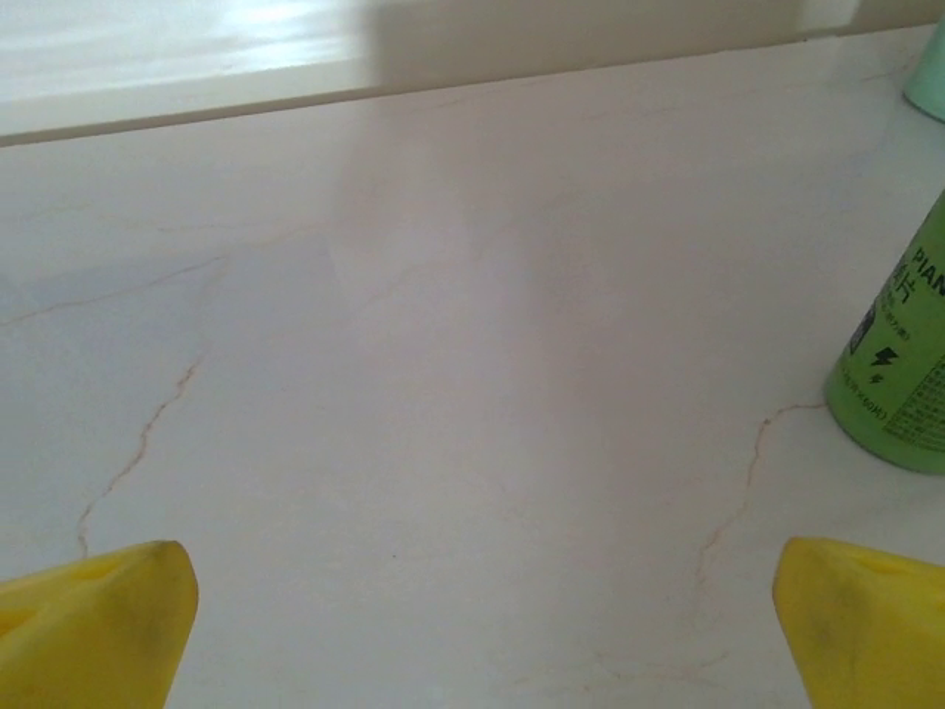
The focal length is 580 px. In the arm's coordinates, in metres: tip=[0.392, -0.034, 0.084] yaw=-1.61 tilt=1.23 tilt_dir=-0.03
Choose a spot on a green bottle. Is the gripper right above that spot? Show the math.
Green bottle: at (888, 377)
Spot straight below the gripper: (494, 693)
Offset right in the image ≈ 0.116 m
Offset up in the image ≈ 0.070 m
Image right, in the arm's axes = (cos(yaw), sin(yaw)) = (cos(-1.61), sin(-1.61)) = (-0.039, -0.999)
Image up, in the arm's axes = (-sin(yaw), cos(yaw)) = (0.999, -0.039)
Move = offset right × image right + offset up × image up = 0.116 × (-0.039, -0.999) + 0.070 × (0.999, -0.039) = (0.065, -0.119) m
Goal = tip + move = (0.392, -0.034) + (0.065, -0.119) = (0.457, -0.153) m
Length of the move = √(0.065² + (-0.119)²) = 0.136 m
Lined up (within 0.02 m)? 0.136 ≥ 0.02, so no
